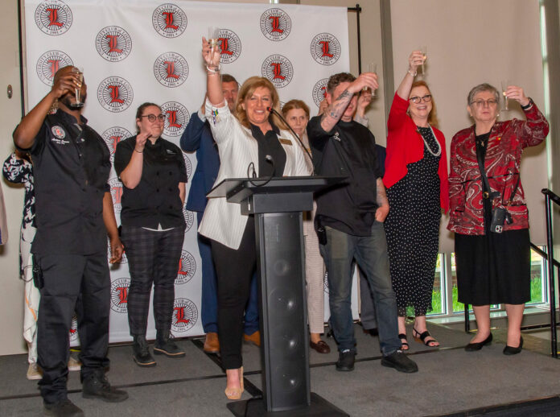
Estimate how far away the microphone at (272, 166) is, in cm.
209.2
